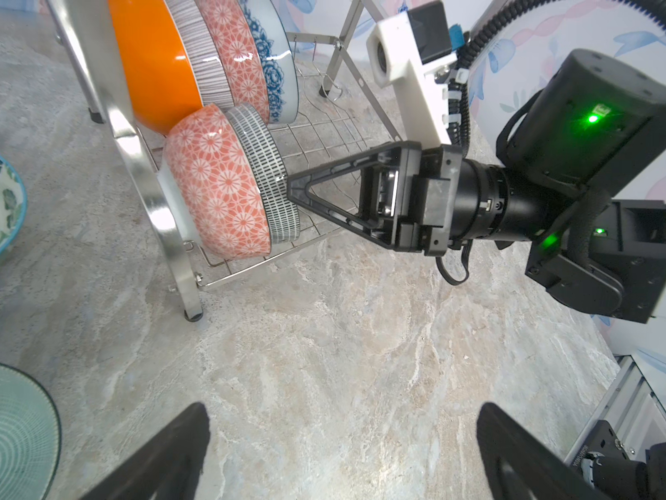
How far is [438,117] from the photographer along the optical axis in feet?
0.609

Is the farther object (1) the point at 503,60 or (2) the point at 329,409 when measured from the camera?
(1) the point at 503,60

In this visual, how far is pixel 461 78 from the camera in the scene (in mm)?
189

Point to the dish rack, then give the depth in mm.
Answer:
(145, 190), 159 mm

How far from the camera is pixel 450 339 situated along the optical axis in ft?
1.272

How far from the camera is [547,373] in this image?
43.7cm

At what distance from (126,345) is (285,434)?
0.528ft

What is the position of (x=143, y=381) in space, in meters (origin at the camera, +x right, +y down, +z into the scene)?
(-0.160, 0.105, 0.244)

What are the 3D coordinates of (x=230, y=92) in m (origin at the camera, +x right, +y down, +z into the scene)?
(-0.088, -0.127, 0.250)

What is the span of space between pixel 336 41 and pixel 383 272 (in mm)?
317

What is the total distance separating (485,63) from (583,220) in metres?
0.686

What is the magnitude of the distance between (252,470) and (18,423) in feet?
0.551

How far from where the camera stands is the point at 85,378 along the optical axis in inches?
9.12

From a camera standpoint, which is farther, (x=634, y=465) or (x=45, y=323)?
(x=634, y=465)

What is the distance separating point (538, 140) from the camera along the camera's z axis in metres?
0.170

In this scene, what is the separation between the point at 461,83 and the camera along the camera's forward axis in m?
0.191

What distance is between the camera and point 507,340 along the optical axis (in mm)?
431

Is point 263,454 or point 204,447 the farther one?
point 263,454
